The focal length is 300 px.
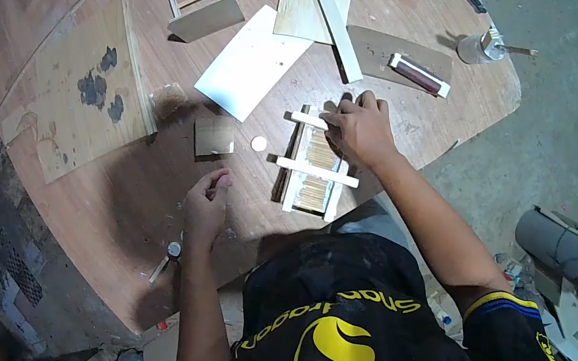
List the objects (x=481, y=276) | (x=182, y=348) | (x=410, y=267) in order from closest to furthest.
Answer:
(x=481, y=276), (x=182, y=348), (x=410, y=267)

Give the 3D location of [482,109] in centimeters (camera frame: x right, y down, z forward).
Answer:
(43.9, -18.4, 56.1)

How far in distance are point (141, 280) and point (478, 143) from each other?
1.61 metres

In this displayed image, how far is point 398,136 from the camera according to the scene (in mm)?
572

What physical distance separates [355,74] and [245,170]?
0.922 ft

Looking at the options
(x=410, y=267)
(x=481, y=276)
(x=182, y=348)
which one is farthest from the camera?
(x=410, y=267)

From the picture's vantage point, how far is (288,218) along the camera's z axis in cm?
60.2

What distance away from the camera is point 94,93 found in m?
0.53

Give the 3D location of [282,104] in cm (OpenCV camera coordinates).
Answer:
(-1.3, -14.8, 55.7)

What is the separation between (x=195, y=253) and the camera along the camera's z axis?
40.9 cm

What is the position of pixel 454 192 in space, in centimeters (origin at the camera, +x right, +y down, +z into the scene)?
(87.6, 3.3, 138.8)

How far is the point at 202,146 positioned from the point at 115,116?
21.4cm

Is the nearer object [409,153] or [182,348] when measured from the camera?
[182,348]

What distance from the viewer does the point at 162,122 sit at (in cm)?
55.5

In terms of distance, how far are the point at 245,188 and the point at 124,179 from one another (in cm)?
28.0

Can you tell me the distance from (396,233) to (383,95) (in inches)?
11.91

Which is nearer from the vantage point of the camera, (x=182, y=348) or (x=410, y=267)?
(x=182, y=348)

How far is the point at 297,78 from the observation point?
0.55m

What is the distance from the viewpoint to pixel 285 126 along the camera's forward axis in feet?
1.85

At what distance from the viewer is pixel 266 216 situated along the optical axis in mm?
599

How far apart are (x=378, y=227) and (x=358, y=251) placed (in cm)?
17.7

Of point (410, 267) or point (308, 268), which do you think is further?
point (410, 267)

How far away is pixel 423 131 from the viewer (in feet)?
1.88
